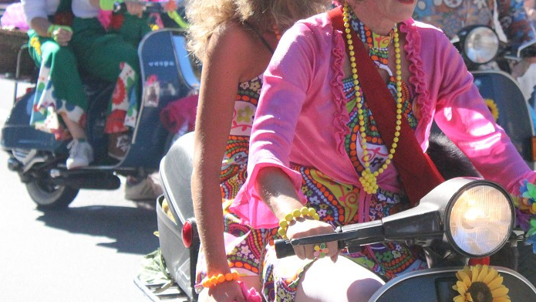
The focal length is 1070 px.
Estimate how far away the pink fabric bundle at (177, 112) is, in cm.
625.0
